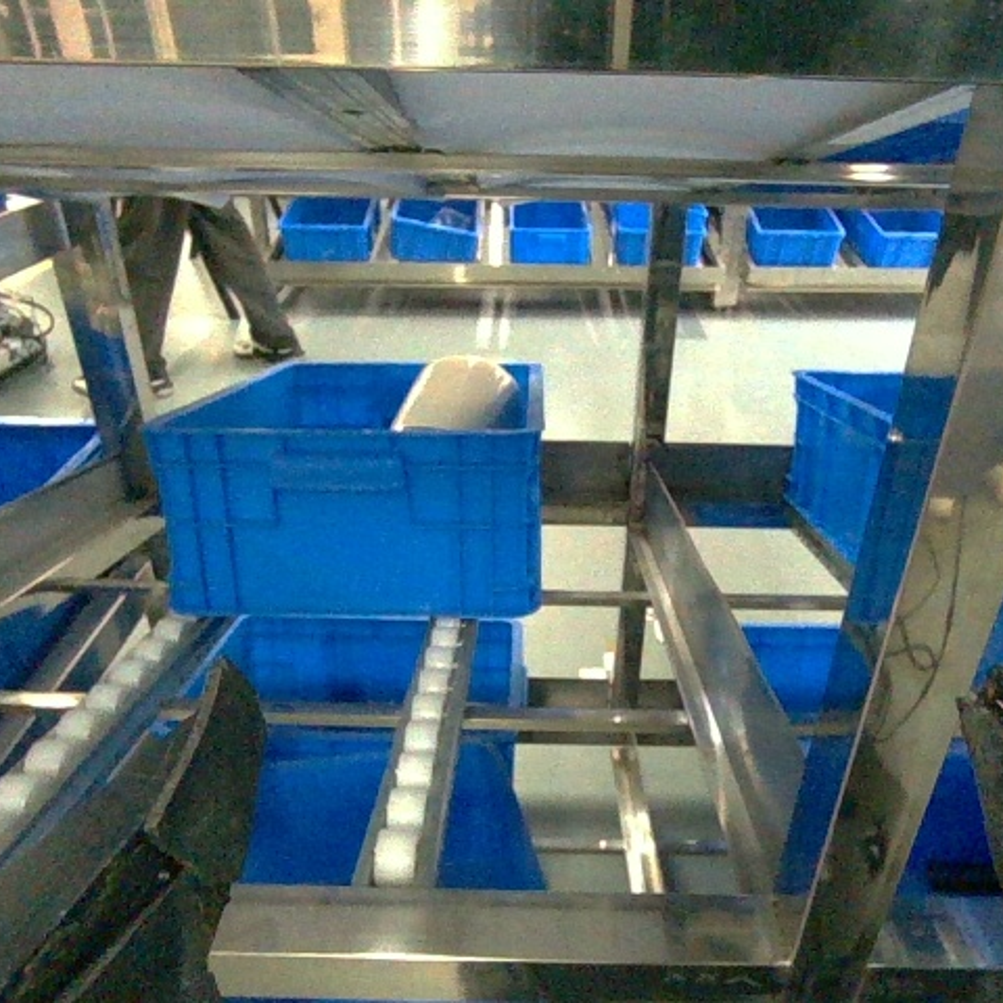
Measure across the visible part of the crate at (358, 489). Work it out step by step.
Real size ≈ 30.1 cm
Edge pixels: (161, 488), (539, 491)
Size in pixels = √((539 - 161)² + (491 - 488)²) = 378 px
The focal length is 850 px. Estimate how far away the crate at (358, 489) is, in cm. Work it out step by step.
Depth = focal length · real size / size in pixels = 850 · 30.1 / 378 = 67.7 cm
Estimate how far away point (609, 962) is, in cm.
40.4
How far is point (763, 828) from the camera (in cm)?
49.1
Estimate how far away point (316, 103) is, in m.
0.316
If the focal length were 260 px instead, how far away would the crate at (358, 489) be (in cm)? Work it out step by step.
Depth = focal length · real size / size in pixels = 260 · 30.1 / 378 = 20.7 cm
